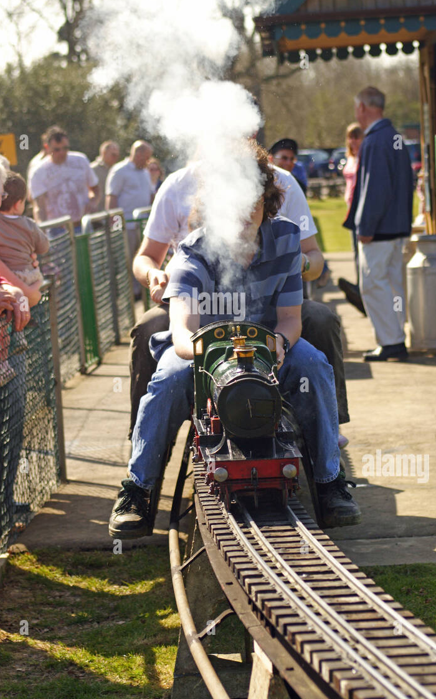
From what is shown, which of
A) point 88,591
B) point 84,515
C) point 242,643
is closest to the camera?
point 242,643

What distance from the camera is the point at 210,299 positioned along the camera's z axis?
15.9 ft

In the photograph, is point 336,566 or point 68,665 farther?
point 68,665

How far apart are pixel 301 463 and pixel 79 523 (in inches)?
55.5

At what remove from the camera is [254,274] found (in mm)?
4875

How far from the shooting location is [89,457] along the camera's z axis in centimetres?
727

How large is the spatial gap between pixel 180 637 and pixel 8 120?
20.7m

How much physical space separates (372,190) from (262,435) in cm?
575

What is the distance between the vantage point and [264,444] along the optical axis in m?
4.13

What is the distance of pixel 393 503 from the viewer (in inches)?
232

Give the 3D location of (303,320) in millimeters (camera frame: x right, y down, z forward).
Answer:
(485, -166, 5681)

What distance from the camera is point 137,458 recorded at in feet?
15.7

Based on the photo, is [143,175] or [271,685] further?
[143,175]

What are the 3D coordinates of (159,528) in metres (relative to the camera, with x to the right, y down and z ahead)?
(-0.34, 1.04, 5.86)

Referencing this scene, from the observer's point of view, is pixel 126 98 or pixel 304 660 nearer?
pixel 304 660

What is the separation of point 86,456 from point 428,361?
3.83 meters

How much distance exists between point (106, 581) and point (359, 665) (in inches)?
104

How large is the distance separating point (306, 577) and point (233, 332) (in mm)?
1310

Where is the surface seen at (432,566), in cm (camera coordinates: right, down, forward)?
(105, 106, 492)

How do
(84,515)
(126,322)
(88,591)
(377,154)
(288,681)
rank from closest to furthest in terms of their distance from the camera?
1. (288,681)
2. (88,591)
3. (84,515)
4. (377,154)
5. (126,322)

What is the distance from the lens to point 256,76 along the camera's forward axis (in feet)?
42.3

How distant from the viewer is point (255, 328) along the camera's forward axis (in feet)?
14.4

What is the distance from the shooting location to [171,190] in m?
5.88
